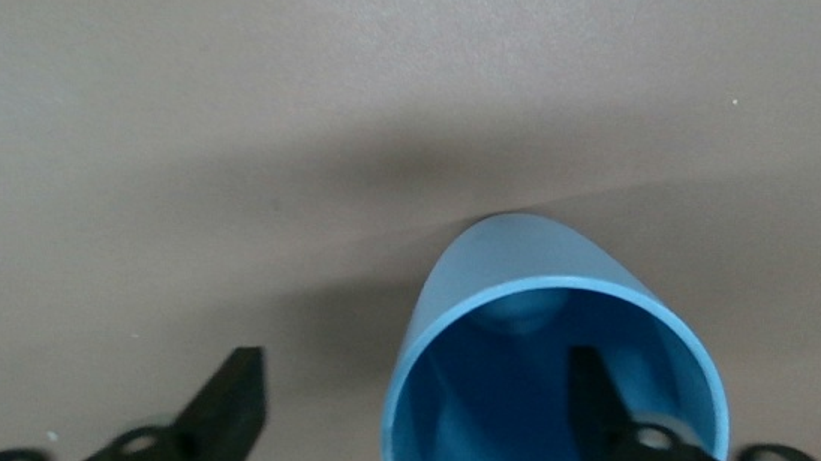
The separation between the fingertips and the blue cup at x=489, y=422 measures 42 mm.
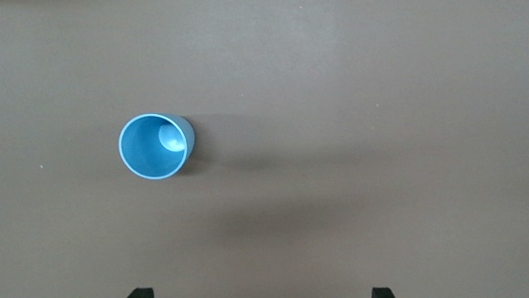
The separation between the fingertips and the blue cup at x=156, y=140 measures 405 mm.
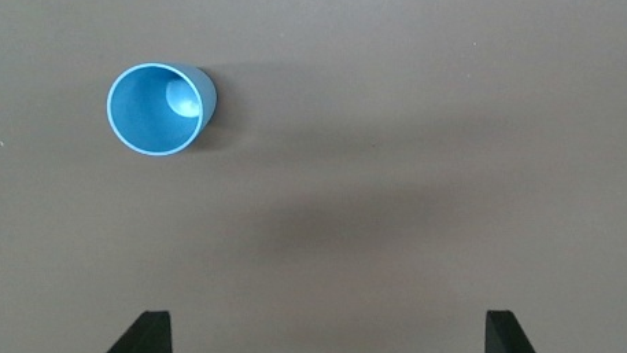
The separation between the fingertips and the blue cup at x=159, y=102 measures 415 mm.
